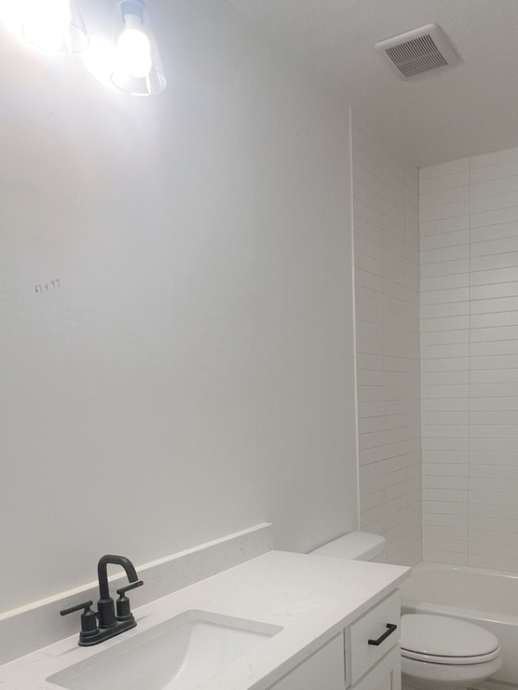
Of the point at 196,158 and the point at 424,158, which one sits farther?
the point at 424,158

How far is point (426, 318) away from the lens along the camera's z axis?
3.07 meters

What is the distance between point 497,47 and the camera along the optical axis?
6.86 feet

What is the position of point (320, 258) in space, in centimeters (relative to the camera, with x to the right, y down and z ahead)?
(25, -29, 224)

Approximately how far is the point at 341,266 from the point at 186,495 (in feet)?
4.09

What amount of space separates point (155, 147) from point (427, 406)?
2.00 meters

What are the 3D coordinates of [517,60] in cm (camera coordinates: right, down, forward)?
(93, -96, 217)

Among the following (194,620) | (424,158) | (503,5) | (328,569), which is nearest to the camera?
(194,620)

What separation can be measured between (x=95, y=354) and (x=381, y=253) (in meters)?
1.71

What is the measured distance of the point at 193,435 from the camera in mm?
1579

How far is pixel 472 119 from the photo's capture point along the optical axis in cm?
260

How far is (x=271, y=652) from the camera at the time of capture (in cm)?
102

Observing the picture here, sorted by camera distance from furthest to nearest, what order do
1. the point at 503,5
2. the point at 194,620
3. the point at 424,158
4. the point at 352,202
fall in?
the point at 424,158, the point at 352,202, the point at 503,5, the point at 194,620

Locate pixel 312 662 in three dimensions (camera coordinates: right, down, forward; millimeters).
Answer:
(110, 677, 1073)

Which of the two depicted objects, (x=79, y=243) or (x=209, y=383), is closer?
(x=79, y=243)

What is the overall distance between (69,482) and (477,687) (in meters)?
2.09

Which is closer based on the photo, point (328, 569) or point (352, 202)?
point (328, 569)

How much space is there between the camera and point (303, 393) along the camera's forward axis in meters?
2.04

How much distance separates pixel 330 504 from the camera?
211 centimetres

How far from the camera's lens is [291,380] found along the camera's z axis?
1.98 metres

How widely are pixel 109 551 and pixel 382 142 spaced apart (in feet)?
7.29

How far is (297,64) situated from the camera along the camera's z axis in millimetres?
2227

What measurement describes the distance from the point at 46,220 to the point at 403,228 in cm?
202
